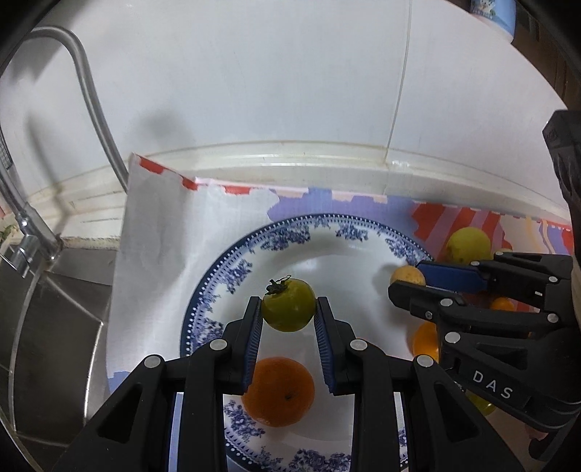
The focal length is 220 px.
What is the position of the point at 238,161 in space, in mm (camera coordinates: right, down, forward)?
(-50, -87, 211)

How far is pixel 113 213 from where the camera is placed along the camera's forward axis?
0.776 feet

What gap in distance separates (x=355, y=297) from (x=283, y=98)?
0.180 meters

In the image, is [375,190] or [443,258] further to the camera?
[375,190]

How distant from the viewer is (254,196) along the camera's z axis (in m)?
0.210

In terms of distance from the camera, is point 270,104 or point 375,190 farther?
point 375,190

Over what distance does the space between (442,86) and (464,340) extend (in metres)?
0.218

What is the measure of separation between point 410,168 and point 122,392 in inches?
11.11

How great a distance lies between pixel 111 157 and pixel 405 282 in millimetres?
211

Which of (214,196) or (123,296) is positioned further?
(214,196)

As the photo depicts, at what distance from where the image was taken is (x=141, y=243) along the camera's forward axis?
0.140 meters

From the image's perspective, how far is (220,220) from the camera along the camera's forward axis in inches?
7.77

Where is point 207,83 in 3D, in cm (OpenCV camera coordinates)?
(-7.2, -14.7, 15.2)

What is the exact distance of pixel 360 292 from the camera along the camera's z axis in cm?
16.6

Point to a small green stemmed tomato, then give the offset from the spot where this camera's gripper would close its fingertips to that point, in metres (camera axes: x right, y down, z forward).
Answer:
(289, 304), offset (0.001, -0.007, -0.027)

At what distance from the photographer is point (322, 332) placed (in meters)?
0.092

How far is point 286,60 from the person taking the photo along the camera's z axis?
0.138m

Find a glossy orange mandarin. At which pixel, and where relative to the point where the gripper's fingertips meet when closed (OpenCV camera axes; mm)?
(278,392), offset (-4, 38, -36)

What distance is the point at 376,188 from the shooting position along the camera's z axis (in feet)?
0.730
